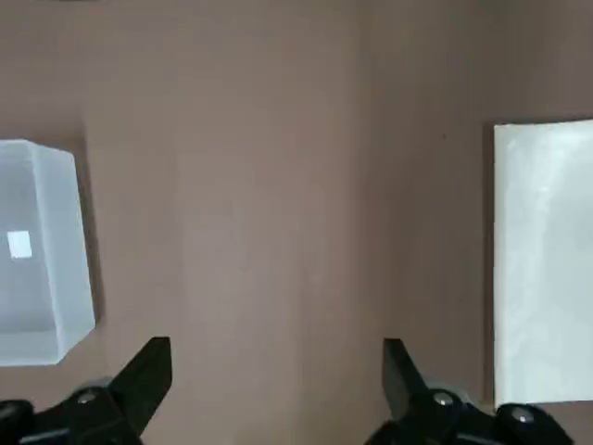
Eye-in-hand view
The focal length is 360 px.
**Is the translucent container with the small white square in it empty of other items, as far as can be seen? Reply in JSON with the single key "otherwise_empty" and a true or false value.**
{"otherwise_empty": true}

**dist the spot at (544, 394) to the point @ (548, 259)?**
Somewhere around 24 cm.

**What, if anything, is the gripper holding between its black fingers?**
The gripper isn't holding anything.

**What's the range from the camera to the point @ (548, 259)?**
Maybe 58 cm.

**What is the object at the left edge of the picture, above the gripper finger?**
A translucent white plastic container

